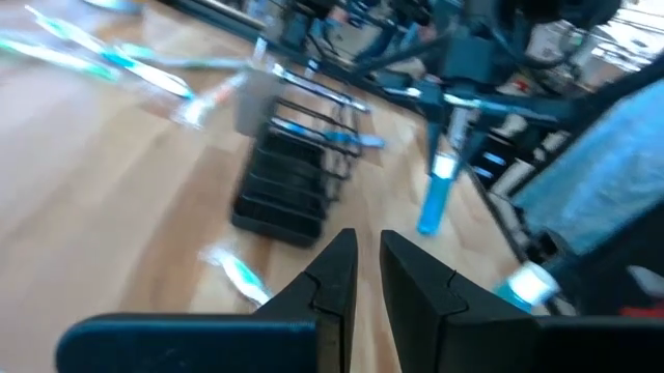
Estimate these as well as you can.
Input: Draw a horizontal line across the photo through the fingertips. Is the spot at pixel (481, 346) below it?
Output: Yes
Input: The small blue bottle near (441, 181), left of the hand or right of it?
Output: Right
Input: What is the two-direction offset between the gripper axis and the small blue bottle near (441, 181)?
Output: 10 centimeters right, 6 centimeters down
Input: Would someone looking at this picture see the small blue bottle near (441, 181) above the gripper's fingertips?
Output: Yes
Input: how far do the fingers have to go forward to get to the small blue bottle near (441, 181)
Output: 24 centimeters
